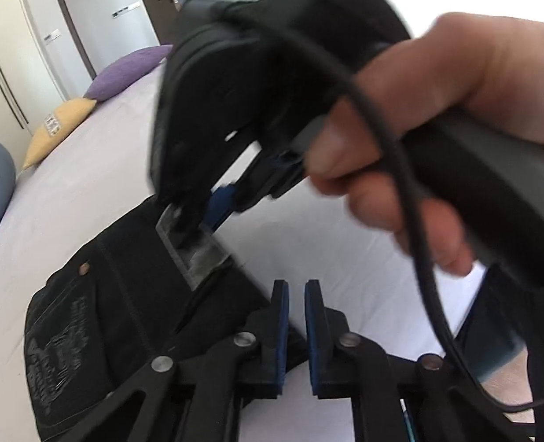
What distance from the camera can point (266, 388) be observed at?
6.4 cm

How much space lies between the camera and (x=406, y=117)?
0.061 metres

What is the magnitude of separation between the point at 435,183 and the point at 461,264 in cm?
2.9

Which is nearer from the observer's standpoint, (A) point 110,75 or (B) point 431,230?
(B) point 431,230

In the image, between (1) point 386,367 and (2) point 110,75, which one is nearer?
(1) point 386,367

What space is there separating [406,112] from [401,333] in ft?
0.469

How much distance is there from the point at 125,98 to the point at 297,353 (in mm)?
1057

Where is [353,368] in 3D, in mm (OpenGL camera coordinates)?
(23, -43, -66)

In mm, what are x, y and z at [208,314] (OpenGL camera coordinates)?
(-47, -67, -182)

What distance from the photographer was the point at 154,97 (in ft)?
2.234

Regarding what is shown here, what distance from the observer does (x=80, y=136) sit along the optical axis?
0.741m

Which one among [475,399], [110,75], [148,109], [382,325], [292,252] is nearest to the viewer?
[475,399]

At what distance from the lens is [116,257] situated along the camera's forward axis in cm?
23.5

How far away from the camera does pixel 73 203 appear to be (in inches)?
16.05

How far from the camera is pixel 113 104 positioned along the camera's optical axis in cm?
86.7

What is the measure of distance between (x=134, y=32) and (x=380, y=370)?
405.2 centimetres

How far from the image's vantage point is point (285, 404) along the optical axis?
5.48 inches

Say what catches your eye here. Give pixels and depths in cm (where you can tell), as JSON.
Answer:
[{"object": "label", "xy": [198, 252]}, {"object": "jeans", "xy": [118, 308], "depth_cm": 20.1}]
